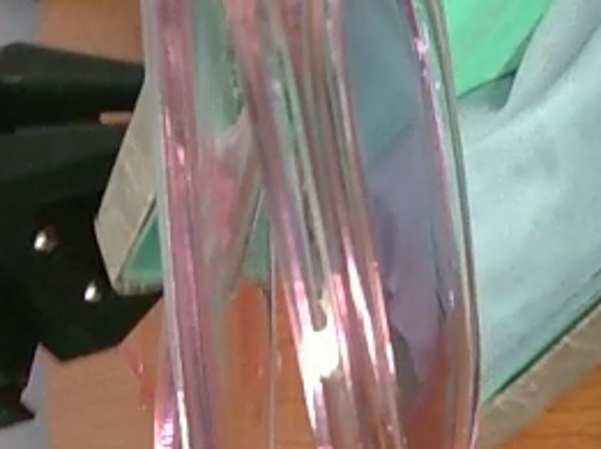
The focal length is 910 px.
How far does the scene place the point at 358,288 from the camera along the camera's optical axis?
81 mm

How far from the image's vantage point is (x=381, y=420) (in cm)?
7.9

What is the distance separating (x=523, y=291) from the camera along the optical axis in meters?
0.175

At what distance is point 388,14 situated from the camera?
9.2cm

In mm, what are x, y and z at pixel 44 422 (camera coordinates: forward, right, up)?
(749, -203, -160)

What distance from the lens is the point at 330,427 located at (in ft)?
0.260

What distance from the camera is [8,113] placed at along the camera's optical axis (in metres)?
0.255

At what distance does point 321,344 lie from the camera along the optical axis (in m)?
0.080

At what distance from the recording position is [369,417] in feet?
0.260

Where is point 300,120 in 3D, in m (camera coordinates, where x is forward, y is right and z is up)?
(0.081, 0.000, 0.009)

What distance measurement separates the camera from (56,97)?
0.251 metres

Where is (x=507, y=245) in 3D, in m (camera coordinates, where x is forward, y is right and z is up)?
(0.173, 0.041, -0.004)
